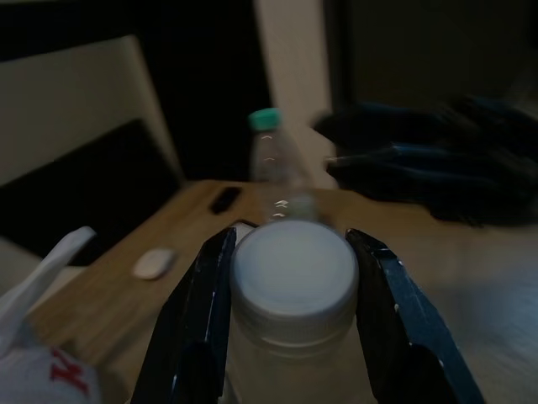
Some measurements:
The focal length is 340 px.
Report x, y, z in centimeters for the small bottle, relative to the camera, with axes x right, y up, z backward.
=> (0.9, 3.2, -38.2)
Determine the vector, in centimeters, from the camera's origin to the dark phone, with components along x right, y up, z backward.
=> (-8.2, 0.6, -66.6)
